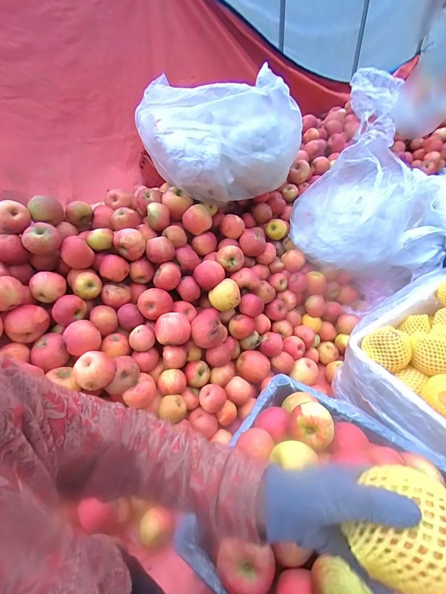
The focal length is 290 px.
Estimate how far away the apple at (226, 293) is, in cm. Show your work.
Opposite edges: (212, 306), (238, 285)
True span ≈ 9.5 cm
Span in the image = √((238 - 212)² + (306 - 285)²) = 33 px
Distance = focal length · true span / span in the image = 290 · 9.5 / 33 = 83.5 cm
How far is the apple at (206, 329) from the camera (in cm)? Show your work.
Opposite edges: (209, 309), (209, 348)
True span ≈ 10.5 cm
Span in the image = 348 - 309 = 39 px
Distance = focal length · true span / span in the image = 290 · 10.5 / 39 = 78.1 cm
